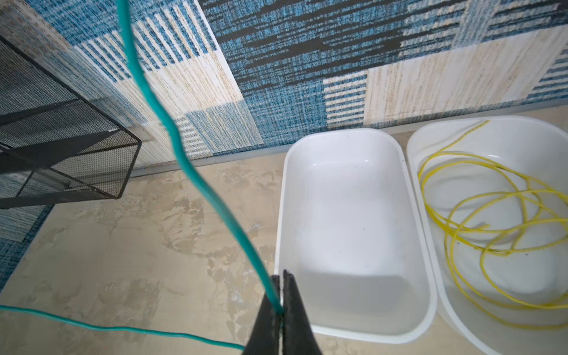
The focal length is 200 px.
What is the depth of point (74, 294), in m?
0.38
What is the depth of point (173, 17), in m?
0.27
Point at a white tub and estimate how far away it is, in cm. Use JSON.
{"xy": [352, 249], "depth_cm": 28.4}
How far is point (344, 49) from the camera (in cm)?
29.1
